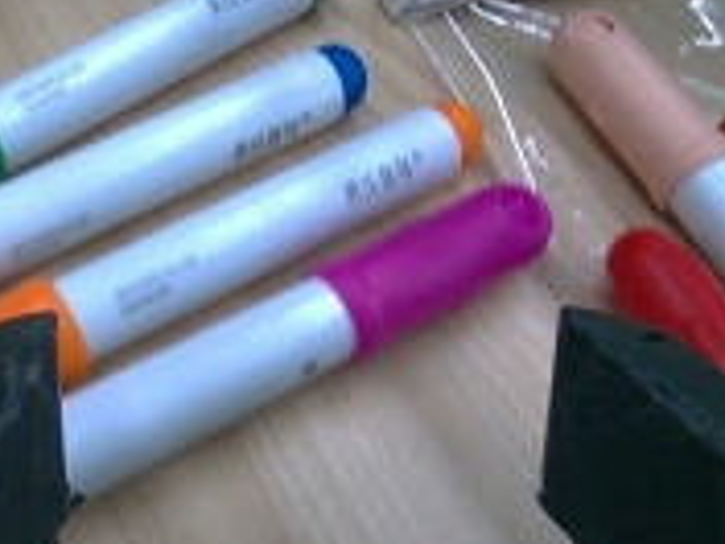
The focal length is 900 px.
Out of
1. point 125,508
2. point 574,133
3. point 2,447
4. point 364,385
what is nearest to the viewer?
point 2,447

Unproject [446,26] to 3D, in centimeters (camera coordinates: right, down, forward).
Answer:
(1.8, -5.6, 21.1)

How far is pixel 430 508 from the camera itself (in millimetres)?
141

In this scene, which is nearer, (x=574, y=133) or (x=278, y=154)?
(x=278, y=154)

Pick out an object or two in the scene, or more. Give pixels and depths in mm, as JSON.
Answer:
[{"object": "magenta marker", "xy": [331, 319], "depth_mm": 141}]

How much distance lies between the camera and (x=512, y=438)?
15.2cm

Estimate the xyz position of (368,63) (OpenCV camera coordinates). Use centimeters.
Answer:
(0.1, -4.5, 20.0)

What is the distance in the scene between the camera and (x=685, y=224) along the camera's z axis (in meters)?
0.18

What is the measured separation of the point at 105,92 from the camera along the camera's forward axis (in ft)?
0.54

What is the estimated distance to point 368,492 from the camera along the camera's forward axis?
0.14 metres

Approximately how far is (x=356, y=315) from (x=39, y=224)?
0.177ft

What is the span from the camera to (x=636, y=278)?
0.16 metres

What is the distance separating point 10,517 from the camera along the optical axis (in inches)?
2.86

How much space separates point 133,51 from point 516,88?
84 millimetres

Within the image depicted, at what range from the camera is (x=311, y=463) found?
0.14 m

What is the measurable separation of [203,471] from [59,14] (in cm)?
11.3

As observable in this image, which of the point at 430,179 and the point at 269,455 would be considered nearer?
the point at 269,455

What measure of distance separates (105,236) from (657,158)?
0.346 ft
